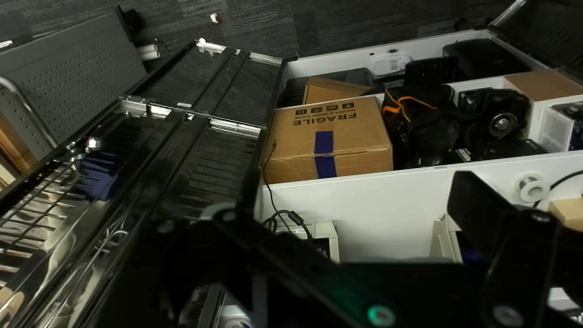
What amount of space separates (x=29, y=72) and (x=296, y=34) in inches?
41.61

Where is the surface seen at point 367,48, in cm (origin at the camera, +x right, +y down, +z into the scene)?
(32.6, -49.9, 149.5)

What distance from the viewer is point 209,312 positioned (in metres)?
0.523

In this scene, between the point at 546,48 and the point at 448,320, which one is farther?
the point at 546,48

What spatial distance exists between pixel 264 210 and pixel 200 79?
0.608 metres

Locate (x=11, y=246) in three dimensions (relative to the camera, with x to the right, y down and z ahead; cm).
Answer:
(-44.7, 13.2, 55.4)

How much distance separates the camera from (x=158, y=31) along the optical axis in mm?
1694

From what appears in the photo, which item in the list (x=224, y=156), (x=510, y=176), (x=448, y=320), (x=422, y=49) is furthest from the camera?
(x=422, y=49)

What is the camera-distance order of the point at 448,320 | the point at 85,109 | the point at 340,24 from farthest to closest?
the point at 340,24 > the point at 85,109 > the point at 448,320

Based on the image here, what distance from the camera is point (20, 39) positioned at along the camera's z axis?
1.084 meters

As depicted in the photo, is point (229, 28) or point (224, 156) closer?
point (224, 156)

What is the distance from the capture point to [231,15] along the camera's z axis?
1.622m

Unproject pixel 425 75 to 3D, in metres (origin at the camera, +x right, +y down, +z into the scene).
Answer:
(0.473, -0.311, 1.221)

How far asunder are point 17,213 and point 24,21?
161.2 cm

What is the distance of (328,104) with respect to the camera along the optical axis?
3.689 feet

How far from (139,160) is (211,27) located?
109.4cm

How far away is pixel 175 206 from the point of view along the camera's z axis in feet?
2.220

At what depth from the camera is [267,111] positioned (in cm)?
106.7

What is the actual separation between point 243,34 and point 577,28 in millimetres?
1268

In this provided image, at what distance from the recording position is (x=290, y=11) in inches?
62.33

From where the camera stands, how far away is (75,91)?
1.187 m

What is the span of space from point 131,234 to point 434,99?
2.785 feet

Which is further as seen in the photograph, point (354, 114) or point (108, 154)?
point (354, 114)
